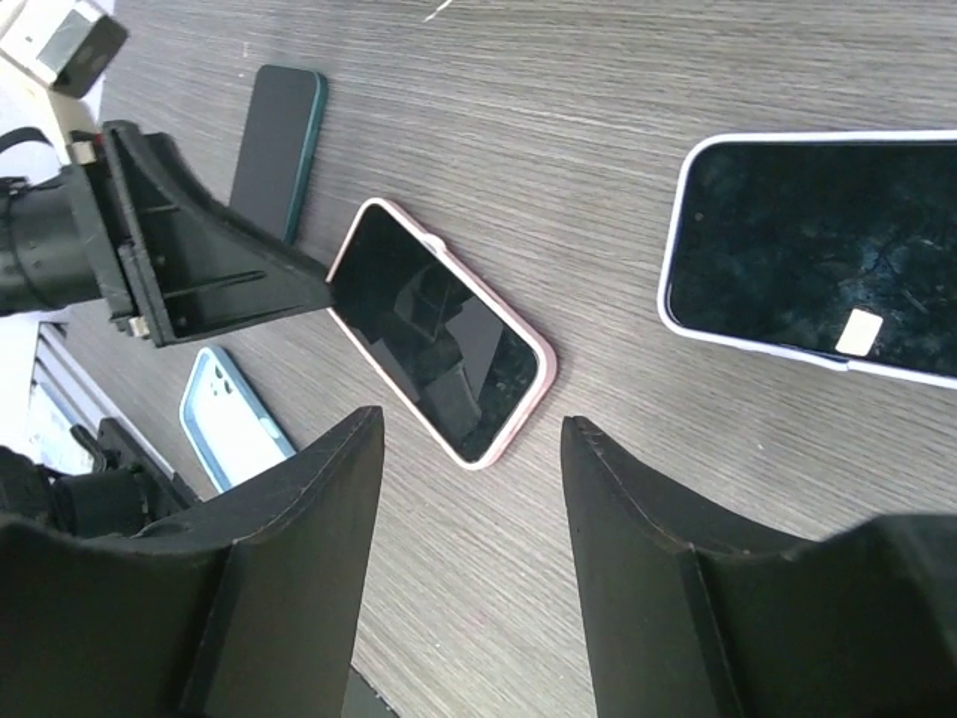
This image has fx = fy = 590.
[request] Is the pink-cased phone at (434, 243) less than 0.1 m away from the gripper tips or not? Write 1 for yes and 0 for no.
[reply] 0
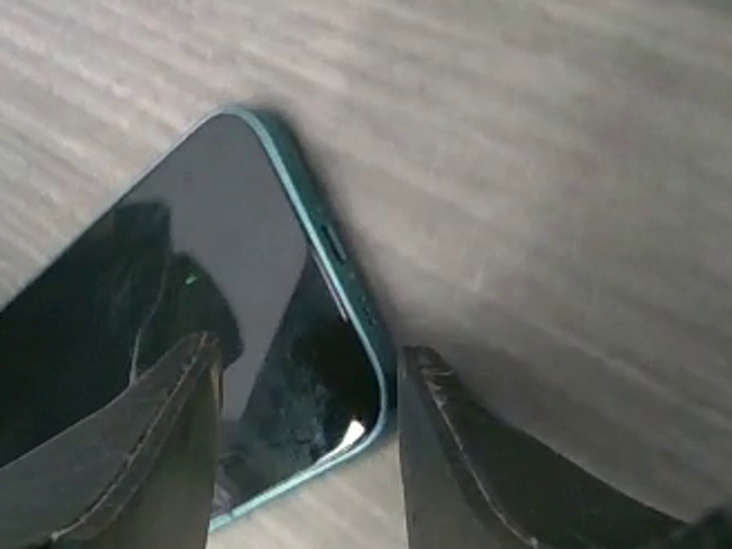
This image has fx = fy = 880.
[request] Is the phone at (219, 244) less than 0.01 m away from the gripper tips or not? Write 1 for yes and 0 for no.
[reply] 0
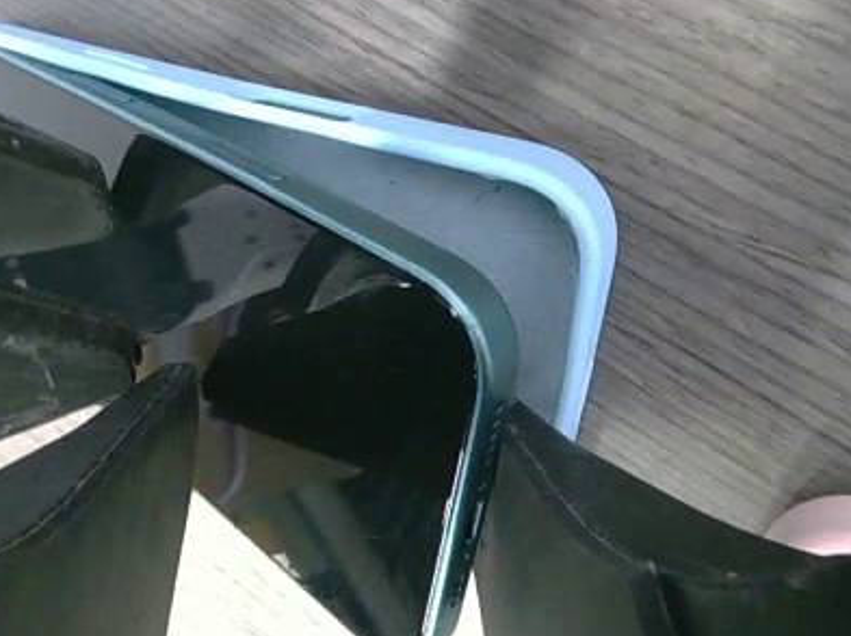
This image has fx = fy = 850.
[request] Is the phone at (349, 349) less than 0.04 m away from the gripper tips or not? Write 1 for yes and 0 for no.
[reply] 1
